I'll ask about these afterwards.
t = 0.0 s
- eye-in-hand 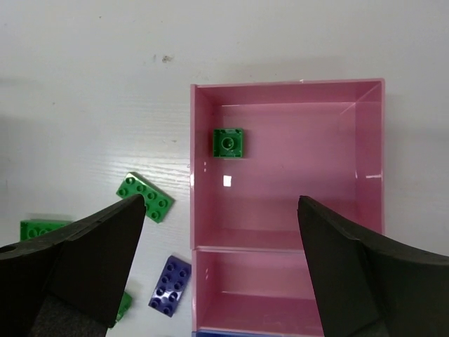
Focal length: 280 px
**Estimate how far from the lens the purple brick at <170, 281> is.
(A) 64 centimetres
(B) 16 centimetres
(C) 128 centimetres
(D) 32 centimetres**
D

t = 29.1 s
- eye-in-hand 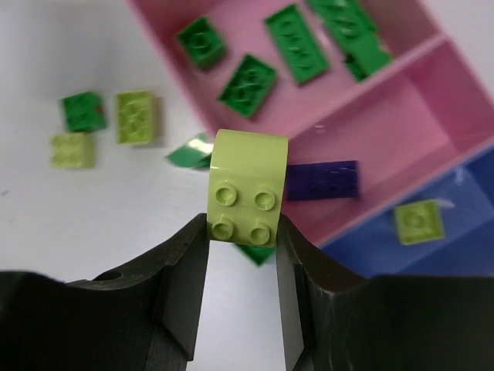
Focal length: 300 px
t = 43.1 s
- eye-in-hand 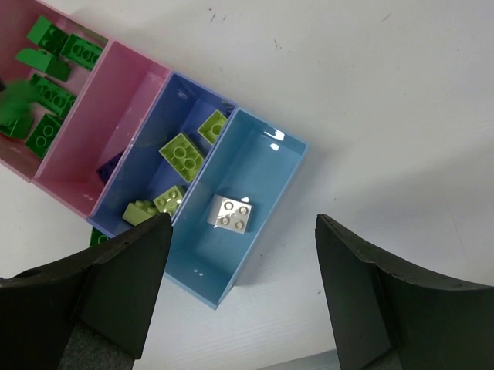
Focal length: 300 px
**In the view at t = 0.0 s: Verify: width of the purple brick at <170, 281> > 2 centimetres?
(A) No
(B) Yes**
B

